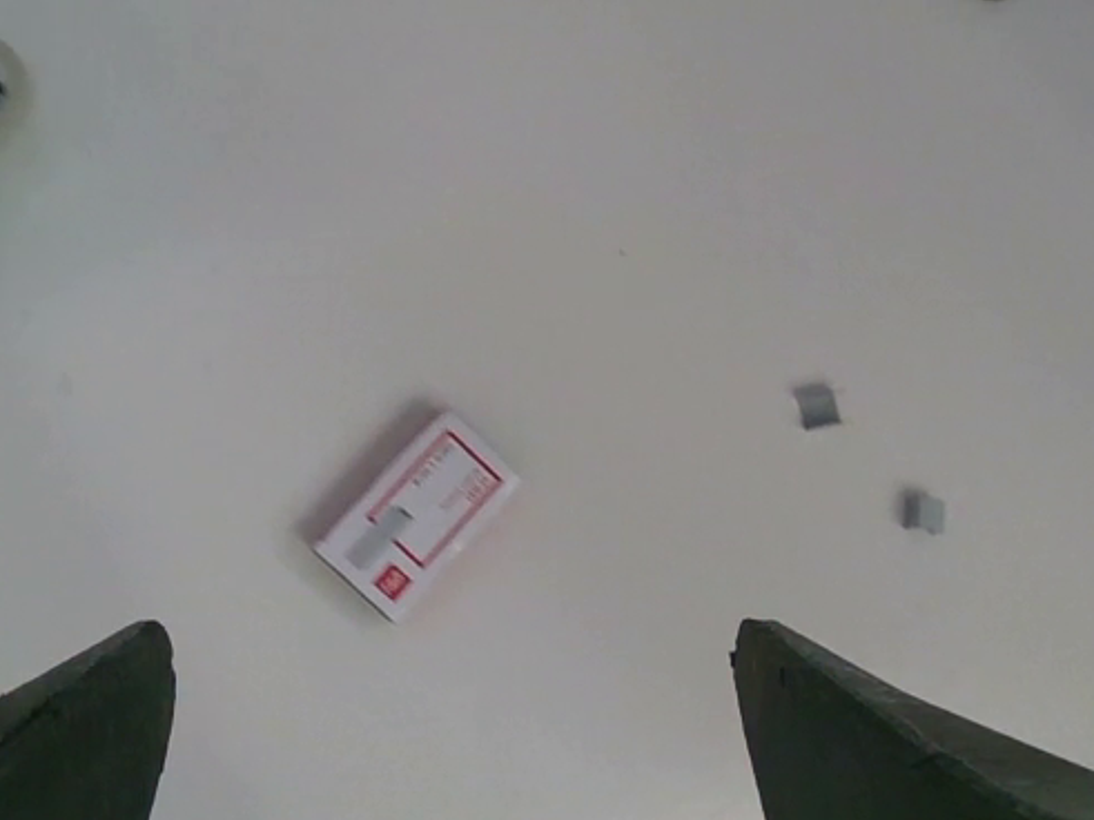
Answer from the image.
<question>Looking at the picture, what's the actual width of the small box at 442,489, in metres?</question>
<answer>0.038 m</answer>
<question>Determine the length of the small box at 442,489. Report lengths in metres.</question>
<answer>0.068 m</answer>
